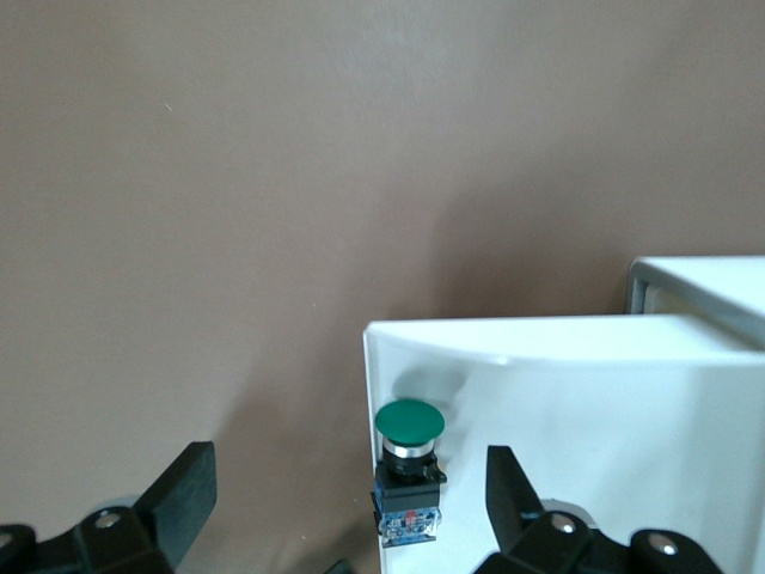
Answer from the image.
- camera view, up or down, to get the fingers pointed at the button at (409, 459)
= down
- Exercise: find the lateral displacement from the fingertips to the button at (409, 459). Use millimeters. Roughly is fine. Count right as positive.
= +25
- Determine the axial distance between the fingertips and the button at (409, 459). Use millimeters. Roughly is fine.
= 85
